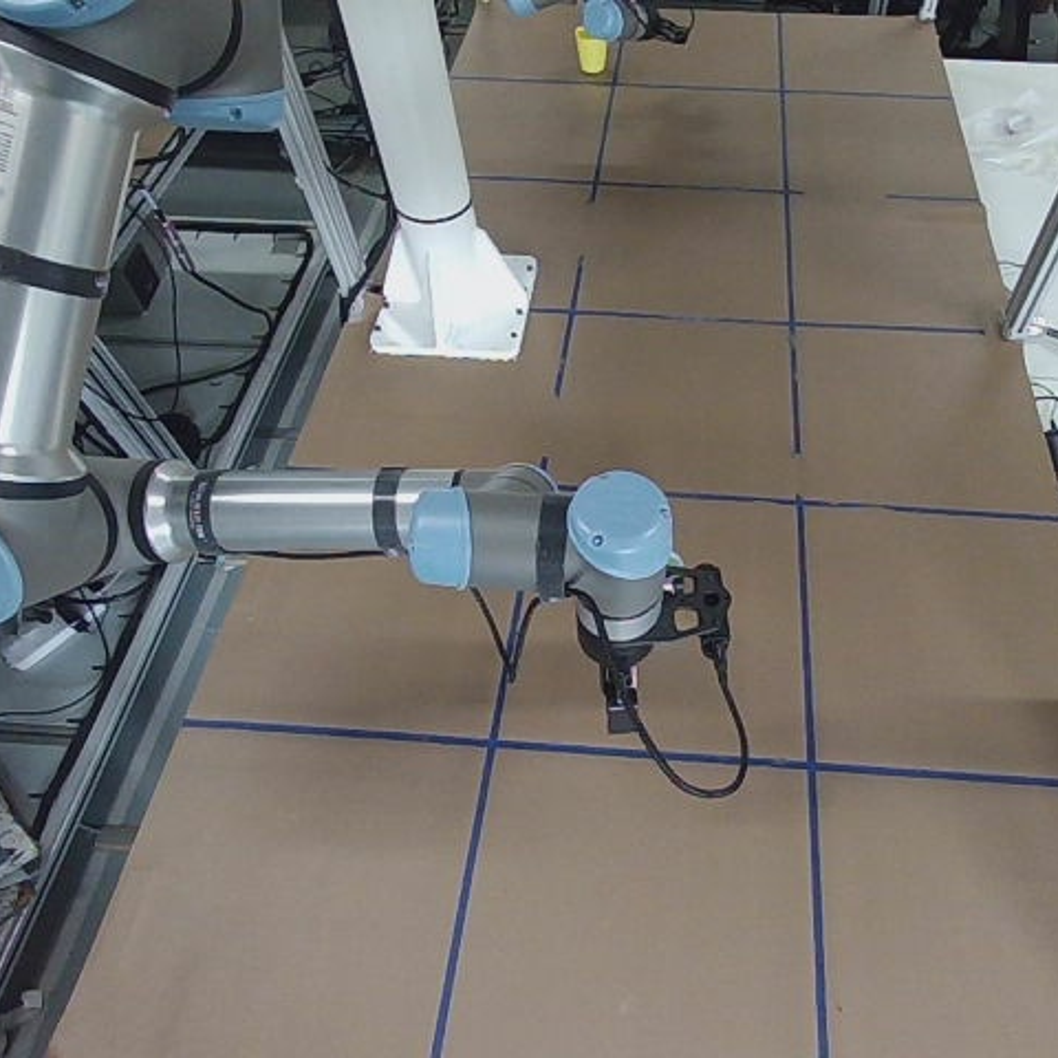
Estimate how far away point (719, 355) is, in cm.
142.1
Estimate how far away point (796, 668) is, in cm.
108.5
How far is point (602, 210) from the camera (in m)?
1.663
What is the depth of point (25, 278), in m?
0.550
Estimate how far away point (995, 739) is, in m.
1.029
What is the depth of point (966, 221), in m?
1.640
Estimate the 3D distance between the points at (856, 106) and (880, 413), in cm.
96.3
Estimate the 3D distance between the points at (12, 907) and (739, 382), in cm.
168.0
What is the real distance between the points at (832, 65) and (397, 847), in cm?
199.0
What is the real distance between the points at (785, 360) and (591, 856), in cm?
87.0
